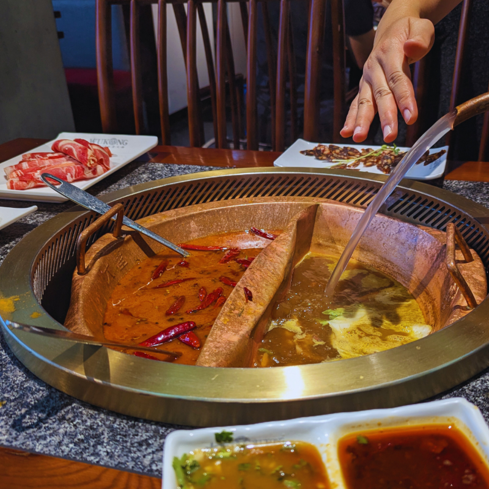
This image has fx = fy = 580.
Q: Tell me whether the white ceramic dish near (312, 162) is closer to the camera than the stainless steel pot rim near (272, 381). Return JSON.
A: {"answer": false}
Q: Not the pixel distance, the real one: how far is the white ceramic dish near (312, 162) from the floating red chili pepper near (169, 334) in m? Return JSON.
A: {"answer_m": 0.442}
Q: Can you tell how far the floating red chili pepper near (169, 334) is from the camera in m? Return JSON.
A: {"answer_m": 0.485}
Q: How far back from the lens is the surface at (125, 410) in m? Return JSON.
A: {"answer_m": 0.383}
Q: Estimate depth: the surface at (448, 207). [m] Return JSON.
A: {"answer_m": 0.614}
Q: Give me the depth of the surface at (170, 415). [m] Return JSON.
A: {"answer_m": 0.377}
